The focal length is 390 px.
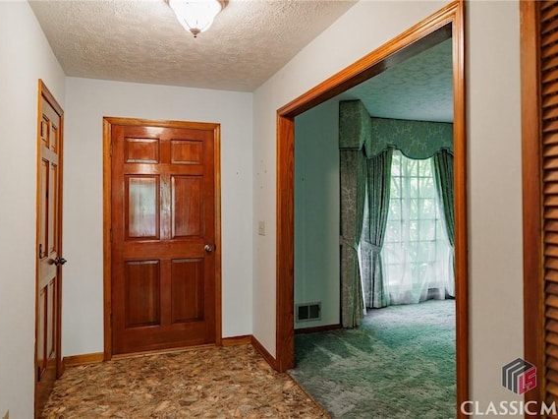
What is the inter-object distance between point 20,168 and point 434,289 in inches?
206

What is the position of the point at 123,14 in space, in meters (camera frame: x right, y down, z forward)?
(-0.89, -1.12, 2.22)

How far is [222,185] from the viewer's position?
3791 millimetres

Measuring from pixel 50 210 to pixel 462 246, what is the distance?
8.69 feet

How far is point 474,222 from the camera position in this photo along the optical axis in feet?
4.78

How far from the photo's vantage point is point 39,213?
7.67 ft

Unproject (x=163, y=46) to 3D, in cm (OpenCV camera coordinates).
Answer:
(-80, -113, 269)

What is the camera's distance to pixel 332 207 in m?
4.40

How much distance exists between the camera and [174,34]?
8.23 feet

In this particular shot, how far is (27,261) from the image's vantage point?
2047mm

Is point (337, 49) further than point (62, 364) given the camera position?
No

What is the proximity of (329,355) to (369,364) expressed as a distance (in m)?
0.37

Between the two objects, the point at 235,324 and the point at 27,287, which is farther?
the point at 235,324

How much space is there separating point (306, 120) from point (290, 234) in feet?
5.20

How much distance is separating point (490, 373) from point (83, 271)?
3.13 m

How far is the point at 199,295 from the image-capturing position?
12.3 ft

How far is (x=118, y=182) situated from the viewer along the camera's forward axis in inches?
136

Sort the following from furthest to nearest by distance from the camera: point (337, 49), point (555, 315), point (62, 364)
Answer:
point (62, 364) → point (337, 49) → point (555, 315)

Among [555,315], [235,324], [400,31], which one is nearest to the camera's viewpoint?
[555,315]

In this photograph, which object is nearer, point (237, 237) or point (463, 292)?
point (463, 292)

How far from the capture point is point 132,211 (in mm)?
3521

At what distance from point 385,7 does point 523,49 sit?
846 millimetres

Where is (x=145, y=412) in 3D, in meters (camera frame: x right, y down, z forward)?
(-0.88, 1.33, 2.55)
